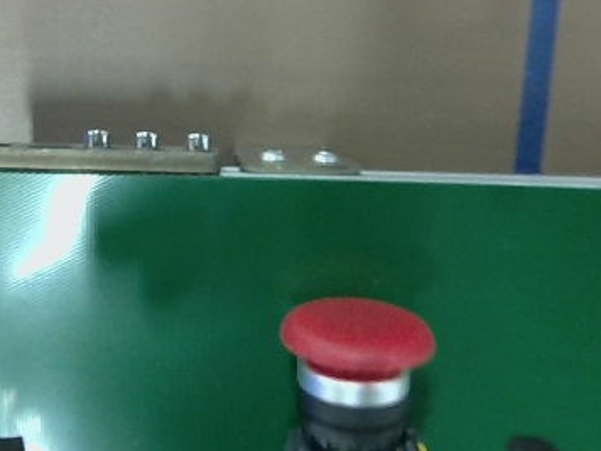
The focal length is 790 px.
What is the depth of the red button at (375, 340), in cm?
23.1
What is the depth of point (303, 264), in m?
0.234
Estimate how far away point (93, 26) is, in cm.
28.0
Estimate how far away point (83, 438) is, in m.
0.239
